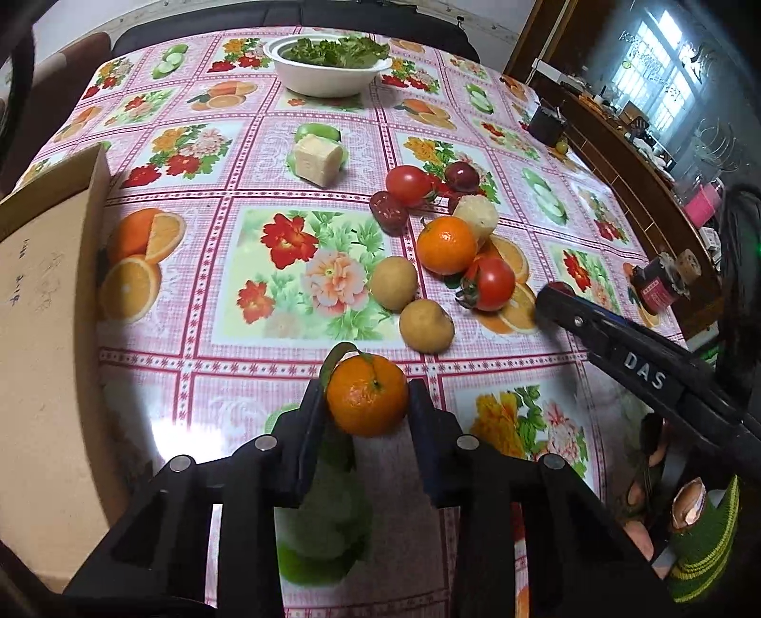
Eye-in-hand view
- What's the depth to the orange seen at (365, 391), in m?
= 0.103
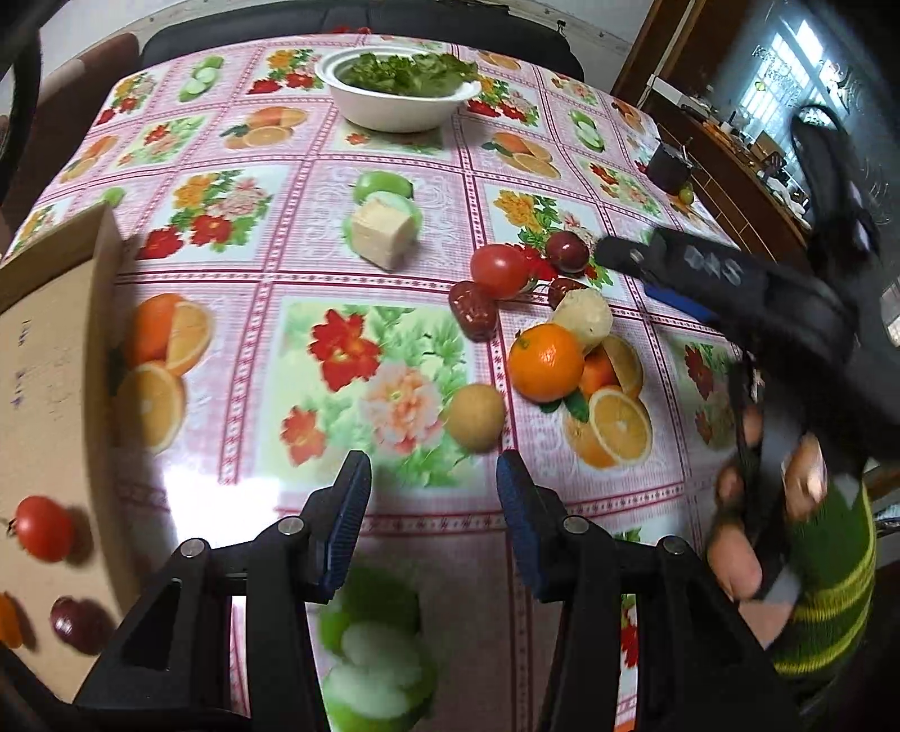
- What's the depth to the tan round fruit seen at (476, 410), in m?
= 0.135
